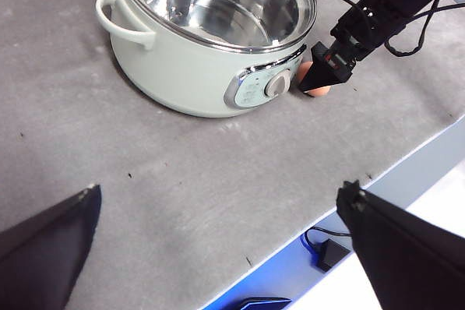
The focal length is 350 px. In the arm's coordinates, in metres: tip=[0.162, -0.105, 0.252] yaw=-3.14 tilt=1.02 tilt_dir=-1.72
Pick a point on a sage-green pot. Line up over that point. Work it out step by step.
Sage-green pot: pixel (201, 53)
Where the gripper would land: below the picture
Offset right in the picture ≈ 0.009 m
Offset up in the picture ≈ 0.214 m
Picture right, in the arm's axes = (cos(yaw), sin(yaw)) = (cos(-3.14), sin(-3.14)) = (-1.000, -0.002)
Picture up, in the arm's axes = (-sin(yaw), cos(yaw)) = (0.002, -1.000)
Move = offset right * picture right + offset up * picture up = 0.009 * (-1.000, -0.002) + 0.214 * (0.002, -1.000) = (-0.009, -0.214) m
New position = tip + move = (0.162, -0.105) + (-0.009, -0.214) = (0.153, -0.319) m
Distance to move = sqrt((-0.009)^2 + (-0.214)^2) = 0.214 m
Lined up before the move (within 0.02 m)? 0.214 >= 0.02, so no
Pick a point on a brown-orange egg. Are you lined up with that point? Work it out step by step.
Brown-orange egg: pixel (318, 91)
Where the gripper would land: below the picture
Offset right in the picture ≈ 0.205 m
Offset up in the picture ≈ 0.298 m
Picture right, in the arm's axes = (cos(yaw), sin(yaw)) = (cos(-3.14), sin(-3.14)) = (-1.000, -0.002)
Picture up, in the arm's axes = (-sin(yaw), cos(yaw)) = (0.002, -1.000)
Move = offset right * picture right + offset up * picture up = 0.205 * (-1.000, -0.002) + 0.298 * (0.002, -1.000) = (-0.204, -0.298) m
New position = tip + move = (0.162, -0.105) + (-0.204, -0.298) = (-0.042, -0.403) m
Distance to move = sqrt((-0.204)^2 + (-0.298)^2) = 0.361 m
Lined up (within 0.02 m)? 0.361 >= 0.02, so no
